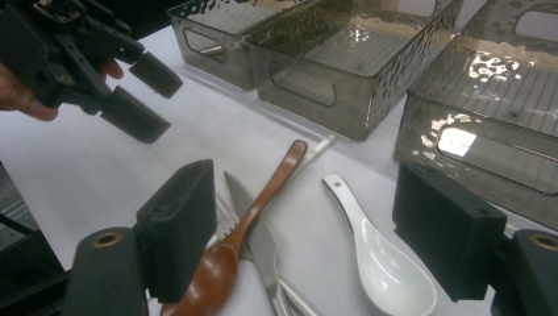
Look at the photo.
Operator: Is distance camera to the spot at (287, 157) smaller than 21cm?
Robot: no
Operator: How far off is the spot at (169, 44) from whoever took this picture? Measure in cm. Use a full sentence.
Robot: The depth of the spot at (169, 44) is 50.6cm.
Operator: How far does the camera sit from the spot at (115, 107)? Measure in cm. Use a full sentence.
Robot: The distance between the lens and the spot at (115, 107) is 18.3cm.
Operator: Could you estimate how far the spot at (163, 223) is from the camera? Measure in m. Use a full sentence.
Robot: Along the camera's viewing axis, the spot at (163, 223) is 0.063m out.
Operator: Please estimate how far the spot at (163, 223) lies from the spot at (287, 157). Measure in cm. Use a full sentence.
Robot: Measured in 3D, the distance from the spot at (163, 223) to the spot at (287, 157) is 20.6cm.
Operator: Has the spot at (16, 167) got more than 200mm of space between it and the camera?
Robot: yes
